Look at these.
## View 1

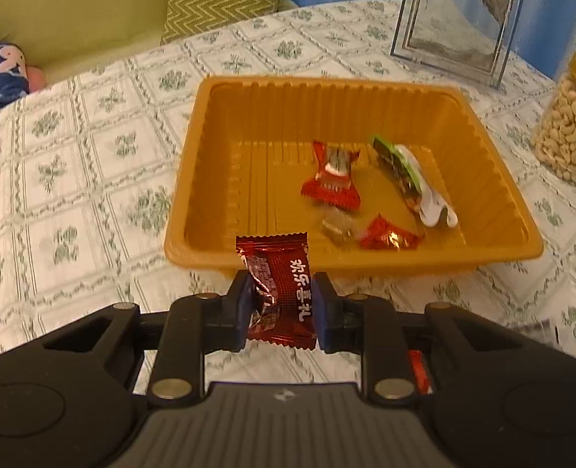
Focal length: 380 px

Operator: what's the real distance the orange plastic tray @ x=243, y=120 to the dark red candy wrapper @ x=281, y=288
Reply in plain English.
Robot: Approximately 25.6 cm.
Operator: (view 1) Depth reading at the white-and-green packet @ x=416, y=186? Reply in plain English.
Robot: It's about 32.4 cm away.
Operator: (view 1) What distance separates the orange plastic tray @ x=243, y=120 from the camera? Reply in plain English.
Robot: 36.4 cm.
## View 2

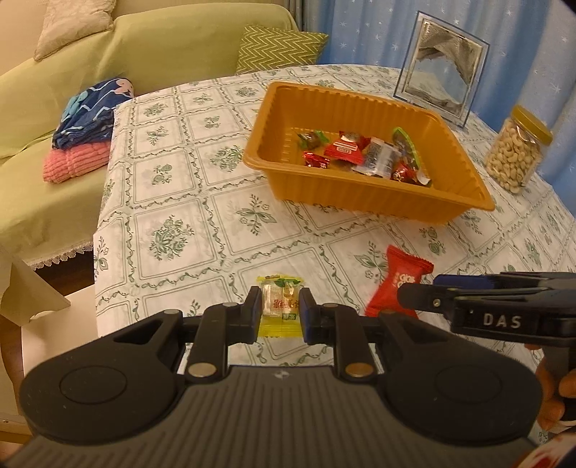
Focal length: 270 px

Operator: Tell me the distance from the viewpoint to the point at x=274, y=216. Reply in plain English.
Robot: It's 27.4 cm away.
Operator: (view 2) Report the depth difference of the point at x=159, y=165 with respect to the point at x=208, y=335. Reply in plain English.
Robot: About 23.7 cm.
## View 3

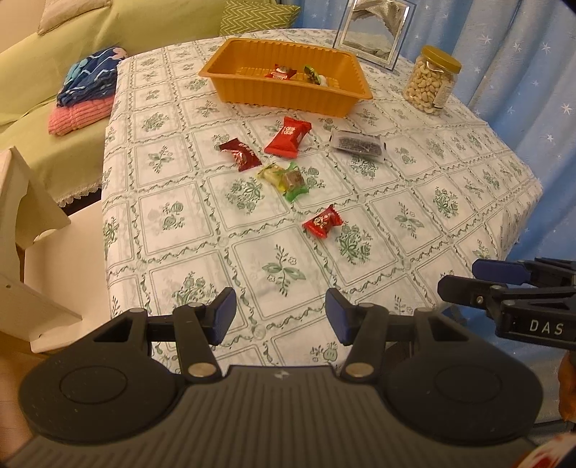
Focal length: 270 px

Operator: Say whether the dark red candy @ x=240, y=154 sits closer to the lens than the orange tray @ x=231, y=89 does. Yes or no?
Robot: Yes
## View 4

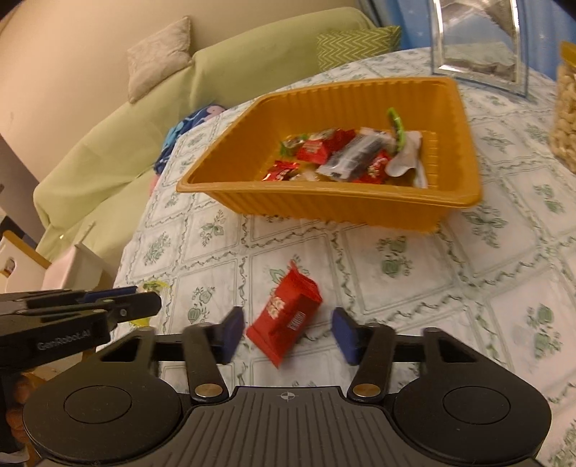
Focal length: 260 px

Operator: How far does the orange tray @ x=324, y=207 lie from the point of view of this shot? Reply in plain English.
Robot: It's about 22.0 cm away.
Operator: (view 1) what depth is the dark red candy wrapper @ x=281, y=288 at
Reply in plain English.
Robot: The dark red candy wrapper @ x=281, y=288 sits about 15.0 cm away.
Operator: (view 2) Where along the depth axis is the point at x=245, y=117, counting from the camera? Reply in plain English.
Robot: Depth: 39.8 cm.
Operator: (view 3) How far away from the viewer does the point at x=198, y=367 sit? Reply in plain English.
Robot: Somewhere near 6.0 cm.
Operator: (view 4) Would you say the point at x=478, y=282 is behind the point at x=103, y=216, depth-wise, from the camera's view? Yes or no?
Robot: No
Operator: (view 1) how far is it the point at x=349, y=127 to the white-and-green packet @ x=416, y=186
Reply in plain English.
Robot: approx 9.9 cm
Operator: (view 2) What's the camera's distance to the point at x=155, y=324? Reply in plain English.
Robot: It's about 8.3 cm away.
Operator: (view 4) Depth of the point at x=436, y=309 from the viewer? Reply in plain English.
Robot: Its depth is about 16.0 cm.
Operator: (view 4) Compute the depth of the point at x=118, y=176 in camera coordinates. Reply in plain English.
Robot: About 150.5 cm.
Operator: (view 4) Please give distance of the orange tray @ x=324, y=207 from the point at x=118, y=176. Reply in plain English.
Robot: Close to 179.3 cm.
